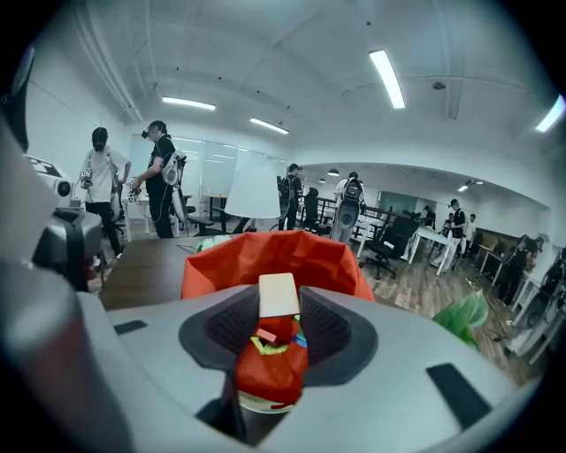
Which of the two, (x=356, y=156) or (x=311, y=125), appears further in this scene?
(x=311, y=125)

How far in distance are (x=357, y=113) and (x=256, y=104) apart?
292.9 centimetres

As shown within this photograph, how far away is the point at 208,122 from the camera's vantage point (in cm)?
326.2

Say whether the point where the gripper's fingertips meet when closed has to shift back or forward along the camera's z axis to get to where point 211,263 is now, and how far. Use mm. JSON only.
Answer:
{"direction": "forward", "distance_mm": 21}

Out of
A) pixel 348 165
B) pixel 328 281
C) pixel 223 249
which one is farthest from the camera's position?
pixel 348 165

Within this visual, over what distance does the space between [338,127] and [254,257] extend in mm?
4687

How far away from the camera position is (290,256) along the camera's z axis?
0.197 metres

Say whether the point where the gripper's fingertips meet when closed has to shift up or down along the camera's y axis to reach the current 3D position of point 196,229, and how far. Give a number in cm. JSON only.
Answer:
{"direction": "down", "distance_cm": 12.1}

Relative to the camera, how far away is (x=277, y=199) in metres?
0.483

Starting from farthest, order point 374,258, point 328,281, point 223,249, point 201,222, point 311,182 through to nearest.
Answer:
point 311,182
point 374,258
point 201,222
point 328,281
point 223,249

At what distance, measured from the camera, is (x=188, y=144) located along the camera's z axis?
3.162 meters

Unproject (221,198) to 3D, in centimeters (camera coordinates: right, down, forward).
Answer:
(-184.1, -71.6, 380.3)

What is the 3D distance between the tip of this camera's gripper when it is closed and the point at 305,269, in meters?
0.100

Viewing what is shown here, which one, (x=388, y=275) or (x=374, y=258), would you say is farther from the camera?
(x=374, y=258)

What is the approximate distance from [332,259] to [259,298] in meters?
0.114

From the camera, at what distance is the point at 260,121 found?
311.2 cm

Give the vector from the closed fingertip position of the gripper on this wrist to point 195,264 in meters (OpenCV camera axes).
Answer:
(-0.075, -0.013, 0.003)

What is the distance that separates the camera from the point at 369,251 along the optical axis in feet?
8.636

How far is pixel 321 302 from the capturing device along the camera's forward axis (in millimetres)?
70

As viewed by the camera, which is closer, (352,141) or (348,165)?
(352,141)

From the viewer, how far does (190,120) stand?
297.0 cm

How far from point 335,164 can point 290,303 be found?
4498 mm

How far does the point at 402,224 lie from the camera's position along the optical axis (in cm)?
177.4

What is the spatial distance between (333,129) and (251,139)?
8.989 ft

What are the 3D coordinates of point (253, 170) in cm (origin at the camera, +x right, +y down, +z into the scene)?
(-10.1, -18.2, 44.3)

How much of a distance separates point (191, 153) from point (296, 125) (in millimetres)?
3610

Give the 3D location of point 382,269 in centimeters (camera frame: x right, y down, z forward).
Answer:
(176.1, 83.0, 193.6)
